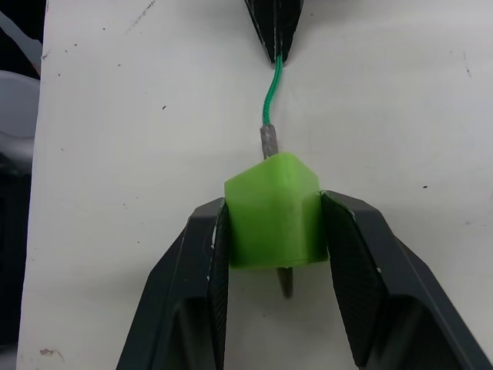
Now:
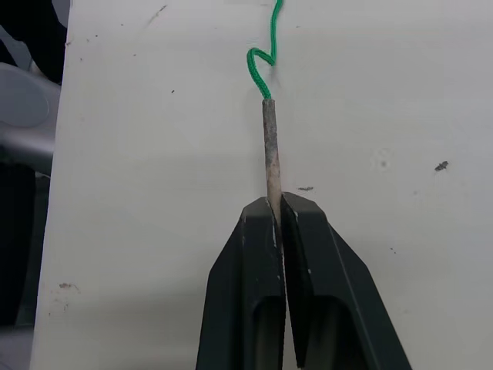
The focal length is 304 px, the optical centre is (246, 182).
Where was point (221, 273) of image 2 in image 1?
on the gripper
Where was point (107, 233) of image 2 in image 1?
[89, 283]
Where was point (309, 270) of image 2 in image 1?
on the gripper
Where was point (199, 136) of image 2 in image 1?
[192, 163]
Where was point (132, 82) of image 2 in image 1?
[114, 99]
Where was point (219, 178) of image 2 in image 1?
hidden
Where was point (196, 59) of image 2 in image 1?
[187, 67]
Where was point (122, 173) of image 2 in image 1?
[104, 210]
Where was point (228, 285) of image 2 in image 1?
on the gripper
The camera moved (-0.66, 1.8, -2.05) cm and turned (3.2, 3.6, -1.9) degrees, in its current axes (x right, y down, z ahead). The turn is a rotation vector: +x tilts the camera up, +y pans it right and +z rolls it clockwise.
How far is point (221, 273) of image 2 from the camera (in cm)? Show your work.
In image 1: it moves with the camera, so can't triangulate
Depth by eye ~ 6.7 cm
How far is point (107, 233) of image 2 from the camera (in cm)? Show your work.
In image 1: (89, 283)
Lens distortion: small
Corrected for the turn = (89, 283) rotated by (-3.2, -3.6, 1.9) degrees = (57, 300)
Parallax in y = 300 - 233 = 67 px
Pixels from centre = 300 - 182 = 118 px
Depth = (focal length * move down - pixels from centre * move ahead) / parallax = (304 * 1.8 - 118 * (-2.05)) / 67 = (547.2 - (-241.9)) / 67 = 789.1 / 67 = 11.8 cm
